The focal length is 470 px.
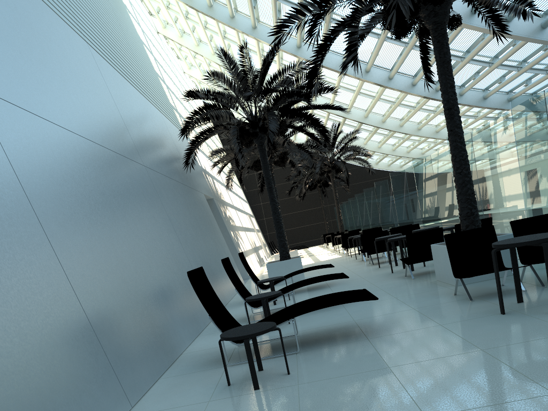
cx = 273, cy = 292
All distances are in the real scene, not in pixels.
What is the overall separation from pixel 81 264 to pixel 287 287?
172 inches

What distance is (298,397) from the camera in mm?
3867

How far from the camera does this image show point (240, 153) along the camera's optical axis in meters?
11.5

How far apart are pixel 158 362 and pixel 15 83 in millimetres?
3462

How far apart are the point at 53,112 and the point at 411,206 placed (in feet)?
39.8

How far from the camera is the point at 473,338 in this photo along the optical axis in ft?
14.7

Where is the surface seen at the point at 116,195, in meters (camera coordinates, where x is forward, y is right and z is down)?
(6.75, -2.28, -1.41)

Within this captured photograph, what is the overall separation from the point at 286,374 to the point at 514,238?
299 cm

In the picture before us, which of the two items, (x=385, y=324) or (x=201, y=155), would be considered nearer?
(x=385, y=324)

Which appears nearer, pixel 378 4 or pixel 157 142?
pixel 378 4

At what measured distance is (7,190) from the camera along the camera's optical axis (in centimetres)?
402

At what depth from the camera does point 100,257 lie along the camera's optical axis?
5286 mm

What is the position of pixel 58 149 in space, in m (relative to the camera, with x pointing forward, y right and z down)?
(5.43, -2.51, -1.67)

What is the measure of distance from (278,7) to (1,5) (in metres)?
13.5

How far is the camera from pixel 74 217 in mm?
5058

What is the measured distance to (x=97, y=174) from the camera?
20.8 feet

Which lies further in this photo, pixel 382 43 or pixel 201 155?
pixel 201 155

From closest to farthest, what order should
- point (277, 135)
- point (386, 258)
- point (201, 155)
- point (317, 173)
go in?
point (277, 135), point (386, 258), point (201, 155), point (317, 173)

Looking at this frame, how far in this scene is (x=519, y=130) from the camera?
7.03m

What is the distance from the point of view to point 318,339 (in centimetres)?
573

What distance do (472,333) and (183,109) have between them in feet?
62.6

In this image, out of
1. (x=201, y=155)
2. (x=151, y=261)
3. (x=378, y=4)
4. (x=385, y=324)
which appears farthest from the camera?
(x=201, y=155)

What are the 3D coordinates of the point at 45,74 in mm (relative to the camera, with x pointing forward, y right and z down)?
(6085, -2977, -2846)
